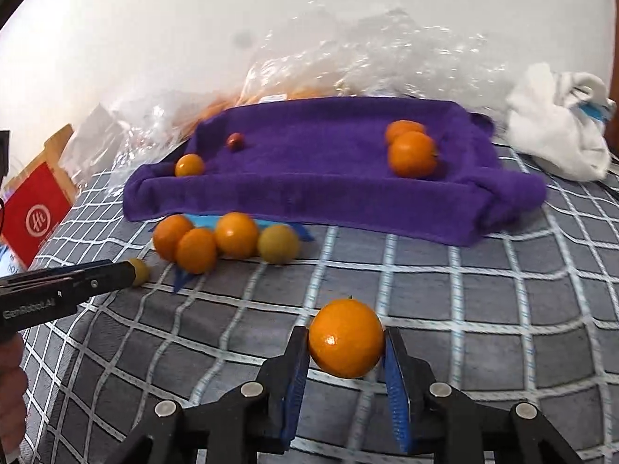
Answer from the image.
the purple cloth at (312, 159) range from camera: 279 mm.
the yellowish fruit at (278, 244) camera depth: 181 mm.
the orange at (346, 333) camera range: 104 mm.
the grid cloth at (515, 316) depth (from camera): 143 mm.
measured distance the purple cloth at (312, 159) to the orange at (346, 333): 220 mm.
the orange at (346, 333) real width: 30 mm.
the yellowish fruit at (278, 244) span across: 28 mm.
